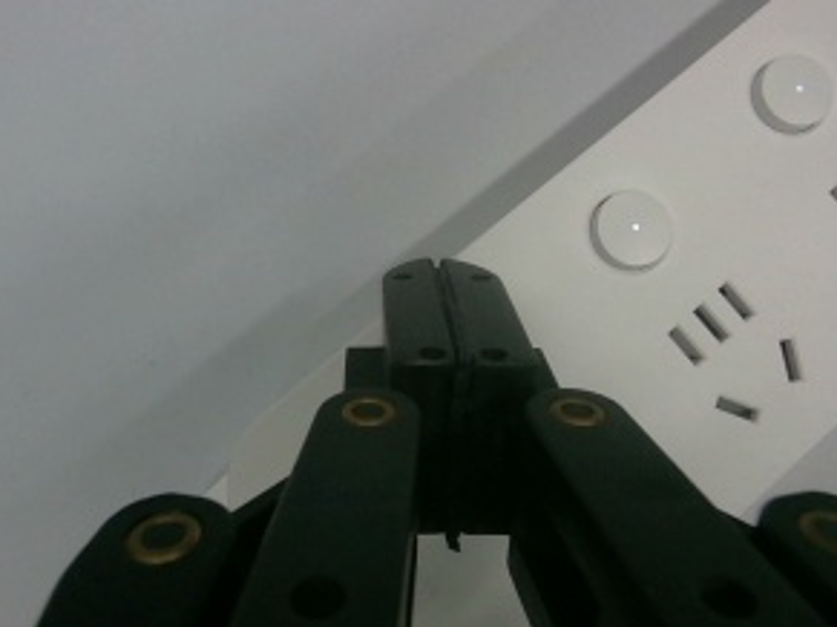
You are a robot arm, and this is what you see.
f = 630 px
Tell me how wide the round white button at (795, 90) is. Tell me briefly.
Around 1.4 cm across.
